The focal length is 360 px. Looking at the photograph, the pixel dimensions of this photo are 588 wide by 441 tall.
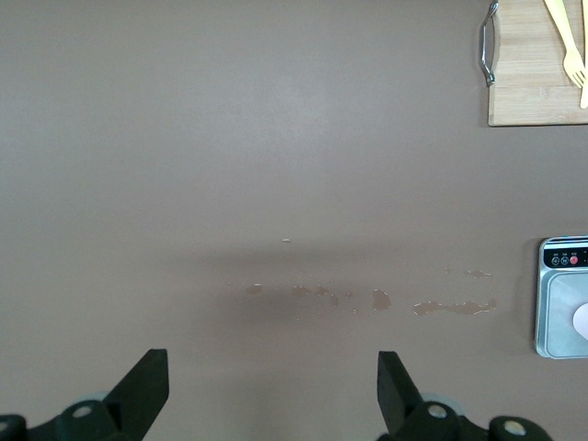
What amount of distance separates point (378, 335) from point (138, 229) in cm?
43.0

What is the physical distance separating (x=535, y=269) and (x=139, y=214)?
64.8cm

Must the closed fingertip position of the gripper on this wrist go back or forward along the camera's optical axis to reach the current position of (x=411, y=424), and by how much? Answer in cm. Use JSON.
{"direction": "back", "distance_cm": 6.4}

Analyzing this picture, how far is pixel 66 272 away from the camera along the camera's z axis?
574mm

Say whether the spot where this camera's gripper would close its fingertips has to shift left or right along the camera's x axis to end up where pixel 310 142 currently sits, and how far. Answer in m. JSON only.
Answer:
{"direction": "right", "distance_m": 0.031}

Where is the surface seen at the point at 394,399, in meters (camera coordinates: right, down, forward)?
(0.034, 0.061, 0.123)

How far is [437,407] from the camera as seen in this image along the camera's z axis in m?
0.105

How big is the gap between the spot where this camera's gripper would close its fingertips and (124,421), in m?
0.067

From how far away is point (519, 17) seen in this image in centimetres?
52.2

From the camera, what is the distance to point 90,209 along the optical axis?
0.560m

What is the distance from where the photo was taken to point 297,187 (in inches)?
21.98

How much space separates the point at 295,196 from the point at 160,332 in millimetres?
319

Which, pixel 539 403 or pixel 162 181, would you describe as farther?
pixel 539 403

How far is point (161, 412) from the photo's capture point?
61.0cm

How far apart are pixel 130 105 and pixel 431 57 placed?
460mm

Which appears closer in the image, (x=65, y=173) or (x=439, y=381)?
(x=65, y=173)

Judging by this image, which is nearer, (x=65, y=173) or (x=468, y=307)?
(x=65, y=173)

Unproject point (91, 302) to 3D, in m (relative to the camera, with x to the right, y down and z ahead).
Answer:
(-0.338, 0.129, 0.582)

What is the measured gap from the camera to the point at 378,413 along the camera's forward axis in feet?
2.011

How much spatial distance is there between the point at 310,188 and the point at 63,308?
0.452m

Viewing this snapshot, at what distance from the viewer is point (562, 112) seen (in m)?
0.540

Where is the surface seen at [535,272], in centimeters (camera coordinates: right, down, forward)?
(39.2, 7.9, 58.1)

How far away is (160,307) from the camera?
1.915 feet

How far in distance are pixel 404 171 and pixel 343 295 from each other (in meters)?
0.222

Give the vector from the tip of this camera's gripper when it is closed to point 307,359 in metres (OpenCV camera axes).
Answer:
(0.028, 0.166, 0.435)
